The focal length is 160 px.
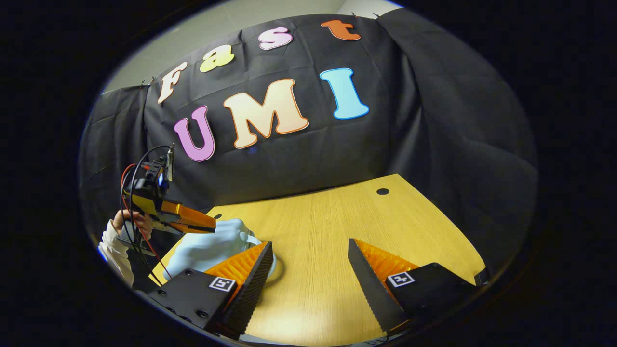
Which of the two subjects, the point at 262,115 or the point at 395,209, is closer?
the point at 395,209

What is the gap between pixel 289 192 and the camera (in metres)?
0.852

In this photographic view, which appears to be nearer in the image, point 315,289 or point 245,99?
point 315,289

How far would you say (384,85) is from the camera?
607mm

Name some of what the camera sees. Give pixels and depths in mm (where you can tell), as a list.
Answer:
- suitcase [207, 248]
- white sleeve [113, 240]
- wooden table [338, 217]: 585 mm

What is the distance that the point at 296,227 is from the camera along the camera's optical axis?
1.918 ft

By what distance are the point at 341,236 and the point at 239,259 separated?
430 millimetres

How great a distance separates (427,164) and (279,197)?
0.875m

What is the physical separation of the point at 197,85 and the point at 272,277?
1284mm

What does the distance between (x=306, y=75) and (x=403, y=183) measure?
0.792 metres

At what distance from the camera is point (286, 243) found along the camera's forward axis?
0.507 metres

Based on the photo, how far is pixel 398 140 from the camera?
0.702m

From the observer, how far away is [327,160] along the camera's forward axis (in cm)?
77.1

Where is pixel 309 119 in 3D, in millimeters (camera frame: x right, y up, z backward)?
(6, 325, -711)

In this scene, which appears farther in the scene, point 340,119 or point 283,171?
point 283,171

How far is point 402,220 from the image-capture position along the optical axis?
449 millimetres

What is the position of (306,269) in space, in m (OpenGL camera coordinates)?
(-0.003, -0.297, -0.377)

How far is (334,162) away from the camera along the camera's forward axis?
0.773 metres
